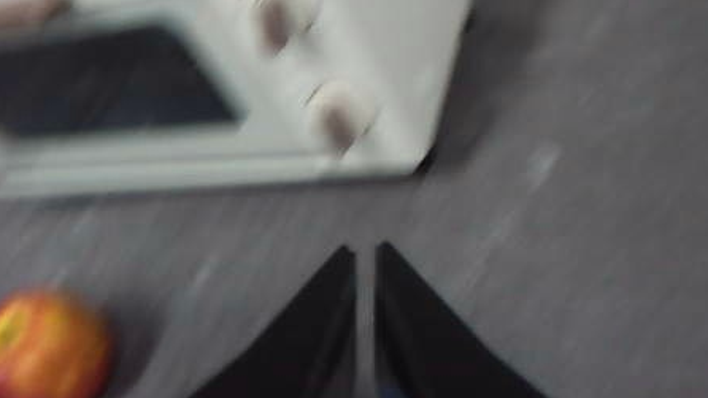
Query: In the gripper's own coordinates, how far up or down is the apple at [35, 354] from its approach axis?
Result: Down: 186 mm.
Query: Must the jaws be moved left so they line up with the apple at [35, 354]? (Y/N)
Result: Y.
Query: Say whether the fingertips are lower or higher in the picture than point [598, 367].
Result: Higher.
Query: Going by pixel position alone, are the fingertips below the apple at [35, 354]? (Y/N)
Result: N.
